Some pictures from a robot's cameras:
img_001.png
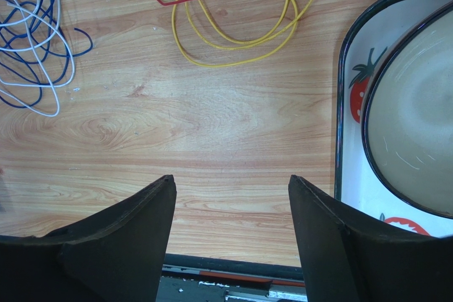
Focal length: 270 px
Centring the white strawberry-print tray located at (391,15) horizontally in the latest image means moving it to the left.
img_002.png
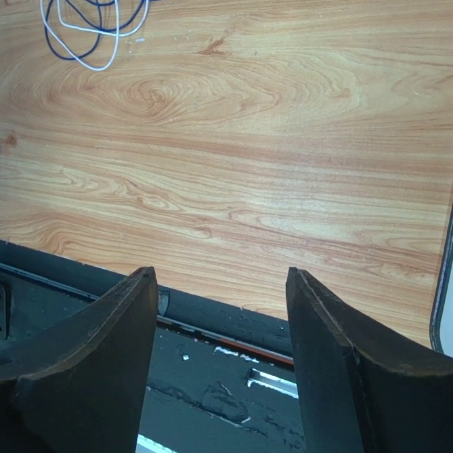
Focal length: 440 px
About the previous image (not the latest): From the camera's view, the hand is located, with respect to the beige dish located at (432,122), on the left.
